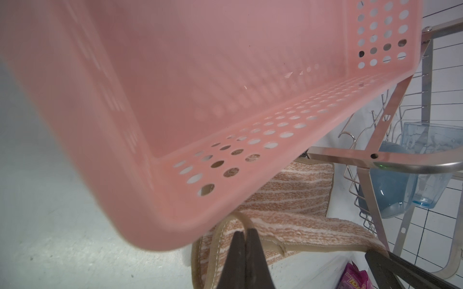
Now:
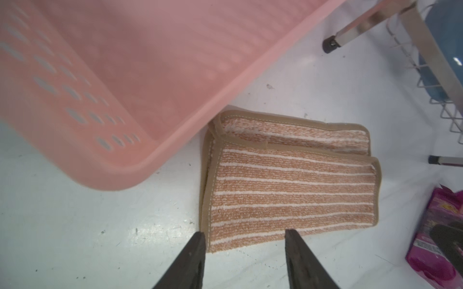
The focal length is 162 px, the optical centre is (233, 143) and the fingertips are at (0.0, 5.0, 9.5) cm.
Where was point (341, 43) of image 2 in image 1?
[311, 157]
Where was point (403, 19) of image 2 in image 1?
[358, 169]
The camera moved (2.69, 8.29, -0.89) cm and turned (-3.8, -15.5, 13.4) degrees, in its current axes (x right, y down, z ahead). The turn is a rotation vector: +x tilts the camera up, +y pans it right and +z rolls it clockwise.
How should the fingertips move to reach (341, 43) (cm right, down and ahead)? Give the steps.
Match in image 1: (311, 157)
Lens distortion: small, but non-square pixels can throw off triangulation
Depth ≈ 18.6 cm
Right of the camera ≈ 12.4 cm
Down from the camera ≈ -10.8 cm
Offset = (right, down, depth) − fingertips = (12.4, -10.8, 18.6) − (0.0, 5.0, 9.5) = (12.4, -15.8, 9.1) cm
Between the fingers? no
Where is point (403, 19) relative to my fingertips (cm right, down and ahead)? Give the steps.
Match in image 1: (358, 169)
Lens distortion: small, but non-square pixels can throw off triangulation
Depth ≈ 14.1 cm
Right of the camera ≈ 14.9 cm
Down from the camera ≈ -10.1 cm
Offset = (right, down, depth) − fingertips = (14.9, -10.1, 14.1) − (0.0, 5.0, 9.5) = (14.9, -15.1, 4.6) cm
Between the fingers? no
